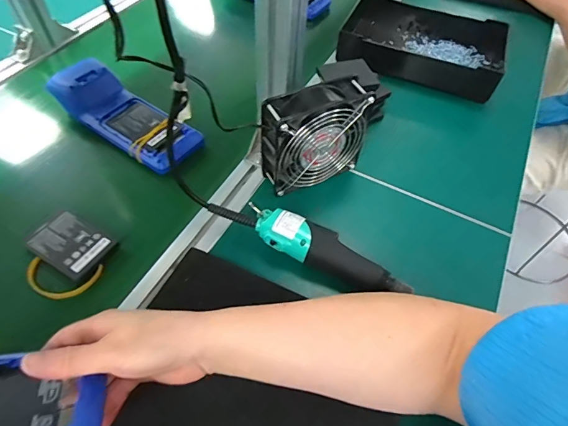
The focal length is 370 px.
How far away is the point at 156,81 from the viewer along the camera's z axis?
743 millimetres

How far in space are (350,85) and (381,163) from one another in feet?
0.400

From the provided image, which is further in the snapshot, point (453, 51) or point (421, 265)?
point (453, 51)

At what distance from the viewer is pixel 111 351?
25.6 cm

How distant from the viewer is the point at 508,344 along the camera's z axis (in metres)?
0.248

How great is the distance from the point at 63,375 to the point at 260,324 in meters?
0.137

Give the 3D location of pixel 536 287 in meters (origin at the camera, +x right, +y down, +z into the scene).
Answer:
(0.806, 0.237, 1.194)

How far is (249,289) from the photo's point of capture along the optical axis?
1.250ft

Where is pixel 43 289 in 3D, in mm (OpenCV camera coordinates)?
(-243, 77, 377)

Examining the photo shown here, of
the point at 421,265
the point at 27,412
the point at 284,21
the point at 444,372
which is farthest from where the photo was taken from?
the point at 421,265

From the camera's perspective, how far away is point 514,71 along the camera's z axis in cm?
64.0

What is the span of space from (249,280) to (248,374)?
0.367 feet

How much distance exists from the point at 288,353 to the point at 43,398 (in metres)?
0.172

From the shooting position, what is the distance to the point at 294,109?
408 mm

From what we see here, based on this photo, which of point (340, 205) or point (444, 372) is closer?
point (444, 372)

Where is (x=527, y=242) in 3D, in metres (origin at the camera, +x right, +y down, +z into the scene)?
(0.839, 0.102, 1.291)

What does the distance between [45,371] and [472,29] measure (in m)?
0.756

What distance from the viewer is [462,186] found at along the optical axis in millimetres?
493

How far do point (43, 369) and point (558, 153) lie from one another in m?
0.980

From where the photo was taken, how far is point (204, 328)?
278 millimetres

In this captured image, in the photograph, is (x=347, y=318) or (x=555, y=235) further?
(x=555, y=235)

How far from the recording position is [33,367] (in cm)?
24.7

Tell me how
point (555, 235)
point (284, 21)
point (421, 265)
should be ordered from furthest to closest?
point (555, 235) → point (421, 265) → point (284, 21)
